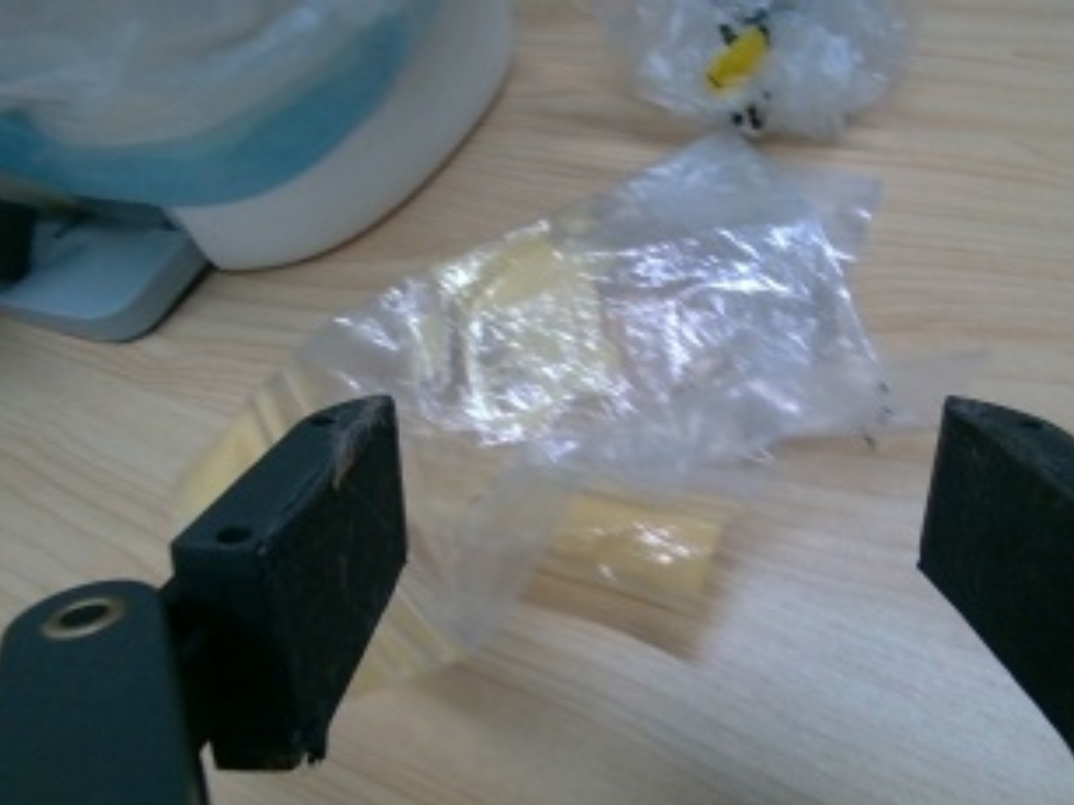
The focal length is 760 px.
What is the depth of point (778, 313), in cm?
20.6
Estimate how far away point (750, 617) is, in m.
0.155
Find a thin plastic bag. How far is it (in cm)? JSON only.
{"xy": [767, 64], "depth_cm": 22.9}
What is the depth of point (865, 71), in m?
0.246
